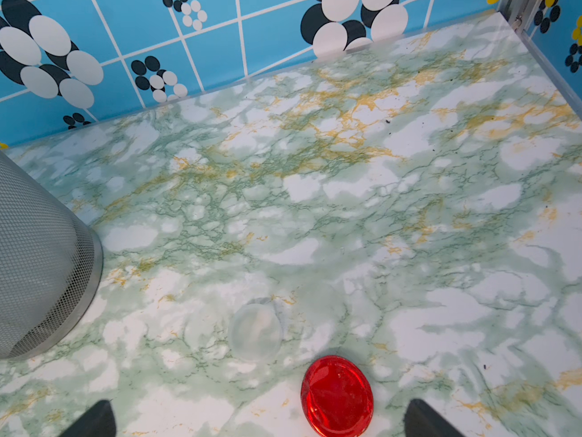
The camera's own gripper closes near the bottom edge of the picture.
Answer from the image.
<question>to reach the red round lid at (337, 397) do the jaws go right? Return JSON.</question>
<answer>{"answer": true}</answer>
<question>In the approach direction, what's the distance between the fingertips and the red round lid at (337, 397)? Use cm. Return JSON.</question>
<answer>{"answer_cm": 11.8}</answer>
